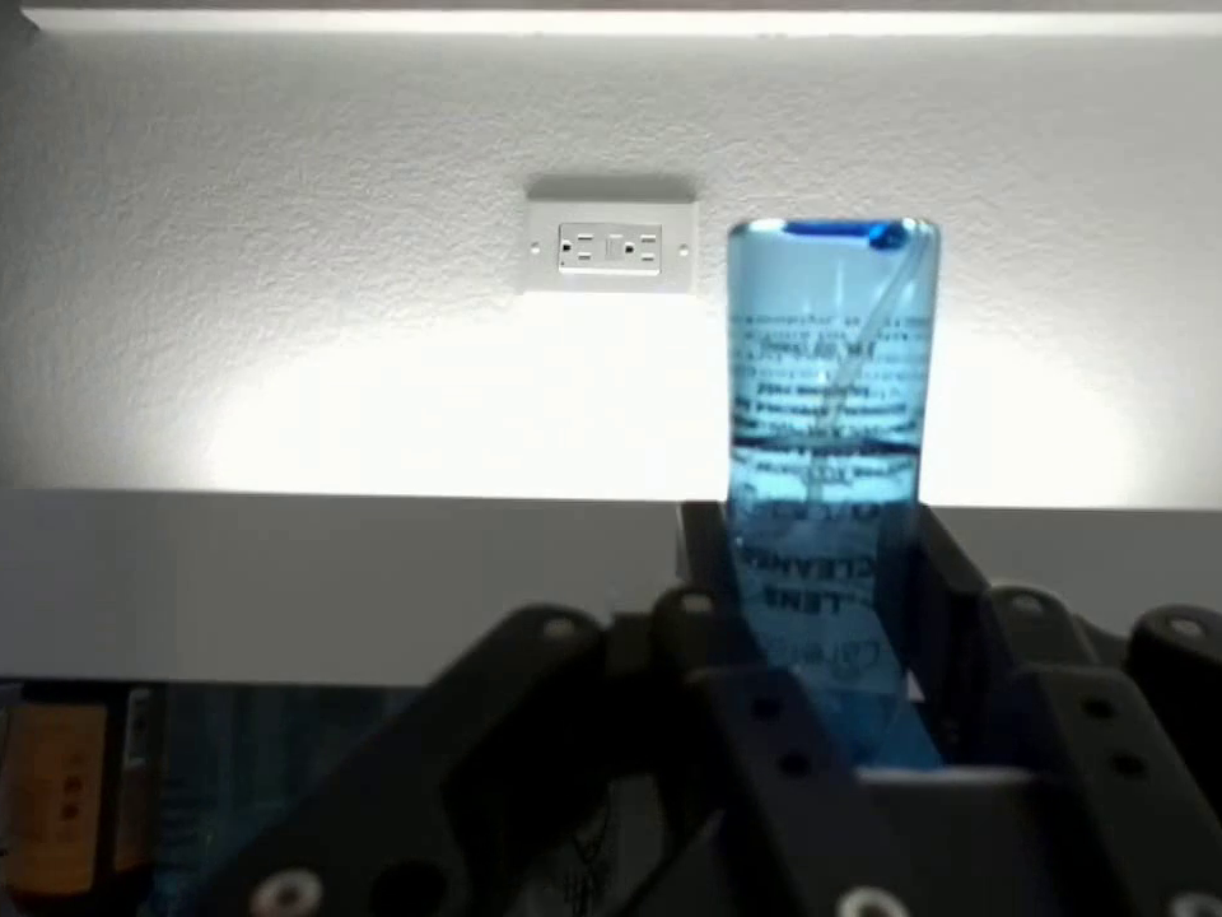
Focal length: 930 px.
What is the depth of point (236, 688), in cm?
30.2
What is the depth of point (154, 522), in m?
0.284
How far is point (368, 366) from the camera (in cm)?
60.8
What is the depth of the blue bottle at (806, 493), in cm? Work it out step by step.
Real size ≈ 3.1 cm
Endpoints: (728, 493), (918, 493)
Apparent size = 918 - 728 = 190 px
Depth = focal length × real size / apparent size = 930 × 3.1 / 190 = 15.2 cm
